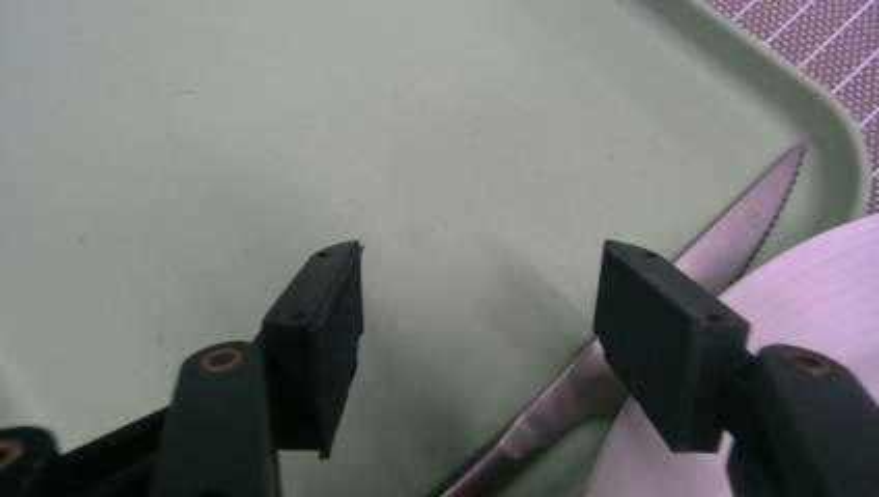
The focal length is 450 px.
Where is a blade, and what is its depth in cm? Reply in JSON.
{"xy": [716, 259], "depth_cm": 13.5}
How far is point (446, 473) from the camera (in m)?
0.137
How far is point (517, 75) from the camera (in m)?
0.155
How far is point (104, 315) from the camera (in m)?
0.162
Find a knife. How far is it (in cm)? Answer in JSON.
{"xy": [583, 396], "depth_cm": 13.2}
